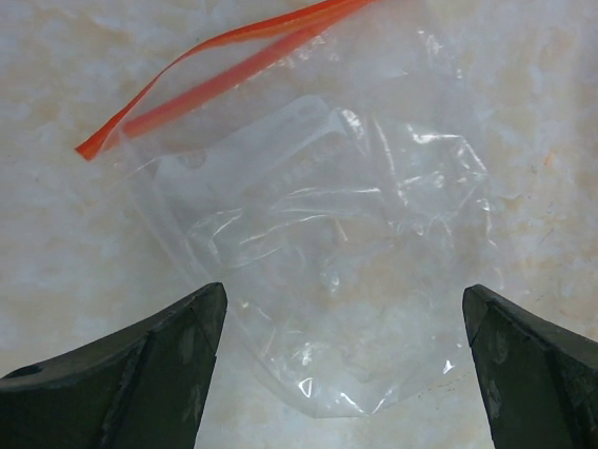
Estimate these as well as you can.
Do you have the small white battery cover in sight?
no
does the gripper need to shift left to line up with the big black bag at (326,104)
There isn't a big black bag in this view.
Where in the image do you see the bag, and how far from the camera (in centimetres)?
(327,253), 31.0 cm
Locate the zipper with one point.
(234,76)
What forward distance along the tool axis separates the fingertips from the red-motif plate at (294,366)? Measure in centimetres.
No red-motif plate in view, so I can't say.
